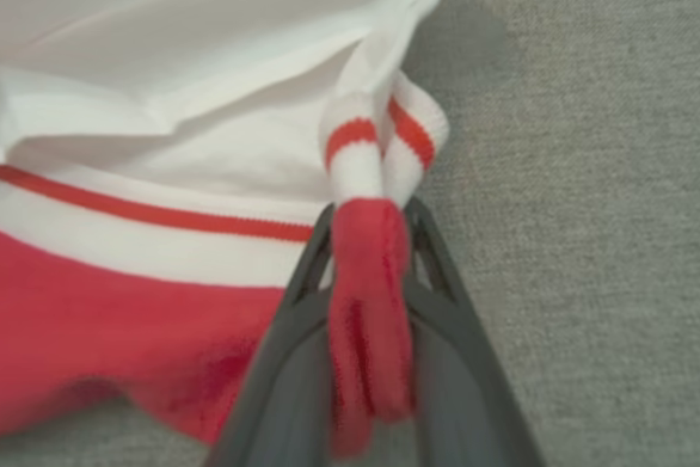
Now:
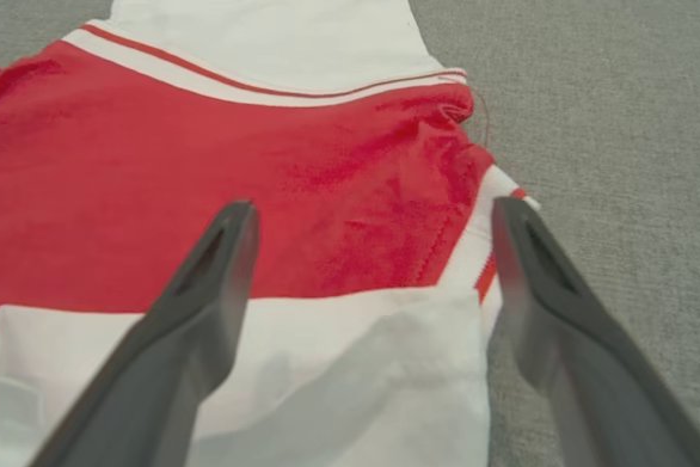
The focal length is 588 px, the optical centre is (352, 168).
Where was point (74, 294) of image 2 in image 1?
out of view
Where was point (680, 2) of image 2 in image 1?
out of view
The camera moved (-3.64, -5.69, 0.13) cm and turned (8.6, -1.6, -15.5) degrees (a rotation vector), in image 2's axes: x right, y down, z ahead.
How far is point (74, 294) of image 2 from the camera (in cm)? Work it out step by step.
In image 1: out of view, so can't triangulate
Depth by eye: about 16.1 cm
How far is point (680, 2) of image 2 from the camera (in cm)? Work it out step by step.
In image 1: out of view, so can't triangulate
Depth by eye: about 29.7 cm
